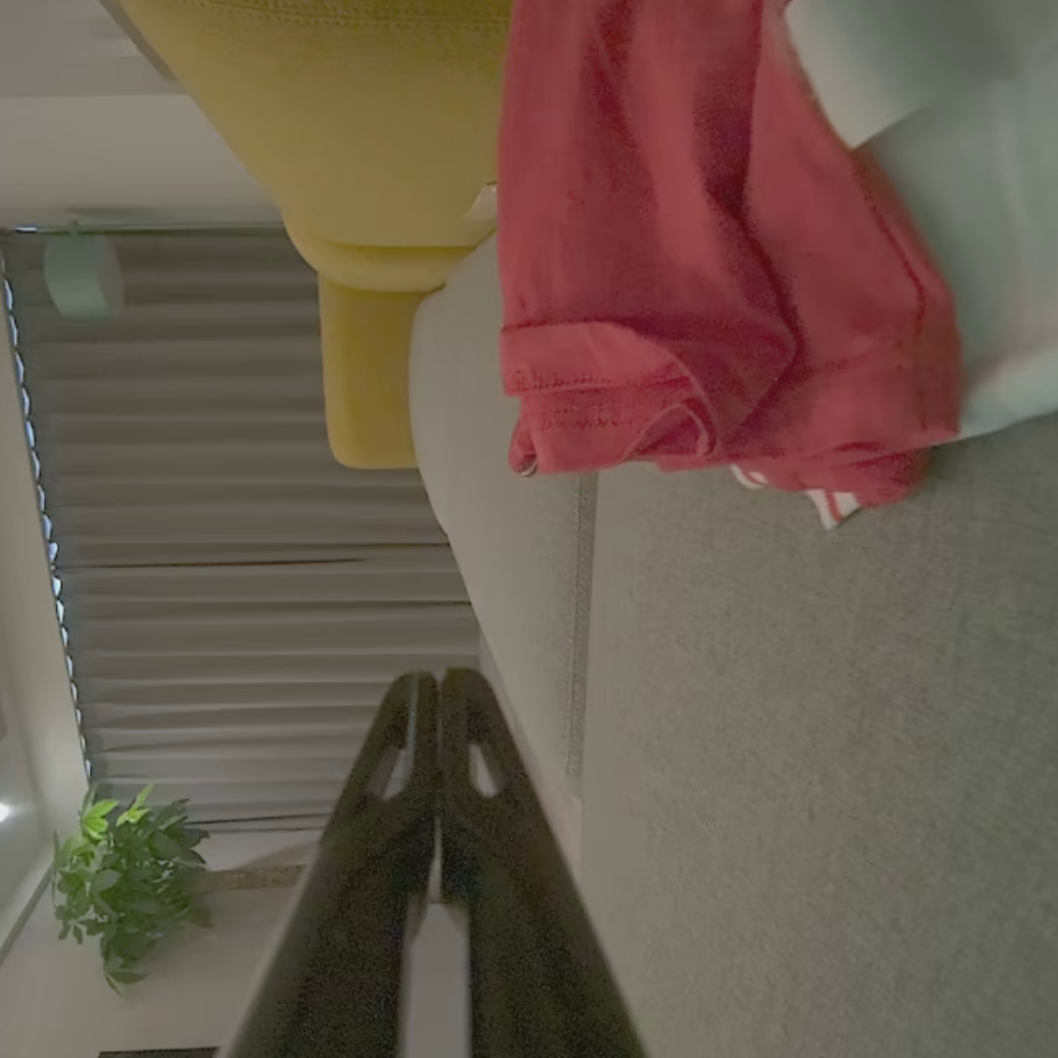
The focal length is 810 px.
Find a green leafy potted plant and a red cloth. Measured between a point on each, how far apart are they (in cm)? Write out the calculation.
Green leafy potted plant: at (127, 858), depth: about 353.3 cm
Red cloth: at (725, 292), depth: about 16.5 cm
Gap across the image: about 176.0 cm
Depth gap = 353.3 - 16.5 = 336.8 cm
Total distance = sqrt(gap across the image^2 + depth gap^2) = sqrt(176.0^2 + 336.8^2) = 380.0 cm
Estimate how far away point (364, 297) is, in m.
2.701
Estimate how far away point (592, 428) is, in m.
0.207
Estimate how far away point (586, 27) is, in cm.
18.9
